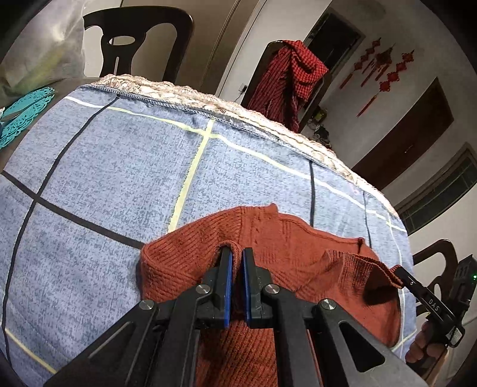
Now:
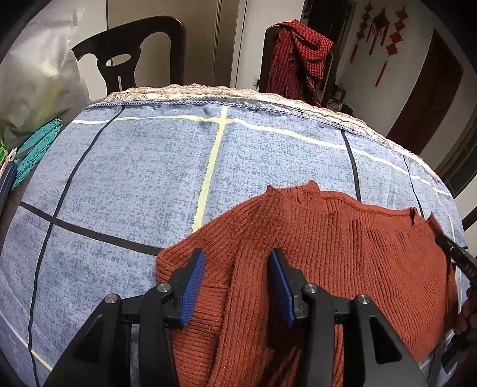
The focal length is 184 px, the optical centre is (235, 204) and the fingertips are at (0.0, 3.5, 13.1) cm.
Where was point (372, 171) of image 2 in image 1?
[329, 201]
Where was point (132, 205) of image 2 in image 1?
[116, 198]
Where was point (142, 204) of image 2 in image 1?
[126, 199]
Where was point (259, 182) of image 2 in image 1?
[228, 197]
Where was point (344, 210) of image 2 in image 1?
[296, 232]
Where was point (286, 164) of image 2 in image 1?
[254, 184]
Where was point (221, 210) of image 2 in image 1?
[194, 216]
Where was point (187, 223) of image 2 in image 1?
[164, 223]
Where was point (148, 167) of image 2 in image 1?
[134, 165]
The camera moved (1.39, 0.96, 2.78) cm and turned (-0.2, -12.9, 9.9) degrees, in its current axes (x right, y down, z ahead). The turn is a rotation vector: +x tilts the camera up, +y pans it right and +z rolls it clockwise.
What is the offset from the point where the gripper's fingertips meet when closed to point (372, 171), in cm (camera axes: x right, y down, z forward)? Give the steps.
Match in image 1: (329, 201)
Lens distortion: too large to triangulate
Depth ≈ 19.1 cm
Right of the camera ≈ 18.1 cm
Down from the camera ≈ -4.4 cm
From the fingertips = (right, down, depth) - fingertips = (18.1, -4.4, 19.1) - (0.0, 3.5, 13.1) = (18.1, -7.9, 6.0) cm
Would the fingertips close on that exact spot? no
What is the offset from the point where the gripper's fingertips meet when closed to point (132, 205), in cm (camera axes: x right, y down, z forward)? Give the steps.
Match in image 1: (116, 198)
Lens distortion: too large to triangulate
Depth ≈ 14.2 cm
Right of the camera ≈ -9.0 cm
Down from the camera ≈ 0.1 cm
From the fingertips = (right, down, depth) - fingertips = (-9.0, 0.1, 14.2) - (0.0, 3.5, 13.1) = (-9.0, -3.4, 1.1) cm
Would the fingertips close on that exact spot? no
